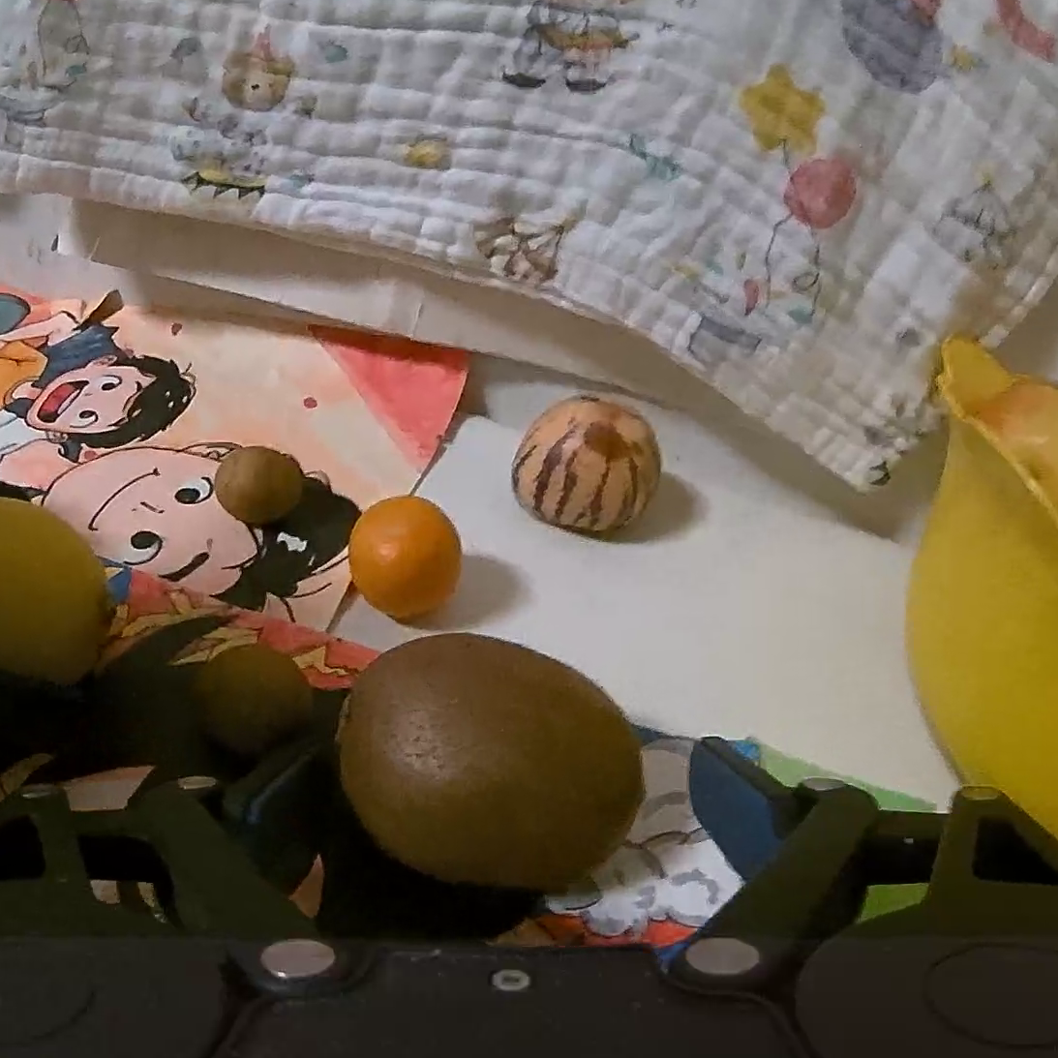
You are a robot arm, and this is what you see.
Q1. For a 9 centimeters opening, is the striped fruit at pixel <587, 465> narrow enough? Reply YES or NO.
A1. YES

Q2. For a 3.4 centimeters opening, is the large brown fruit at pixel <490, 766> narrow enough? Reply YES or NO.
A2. NO

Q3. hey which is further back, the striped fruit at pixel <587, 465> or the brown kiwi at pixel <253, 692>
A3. The striped fruit is deeper.

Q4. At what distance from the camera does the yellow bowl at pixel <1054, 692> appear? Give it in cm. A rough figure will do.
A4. I'd say 14 centimeters.

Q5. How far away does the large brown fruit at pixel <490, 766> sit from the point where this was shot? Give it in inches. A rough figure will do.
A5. I'd estimate 5 inches.

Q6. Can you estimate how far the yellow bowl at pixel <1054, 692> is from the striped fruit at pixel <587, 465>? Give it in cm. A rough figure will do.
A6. It's about 16 centimeters.

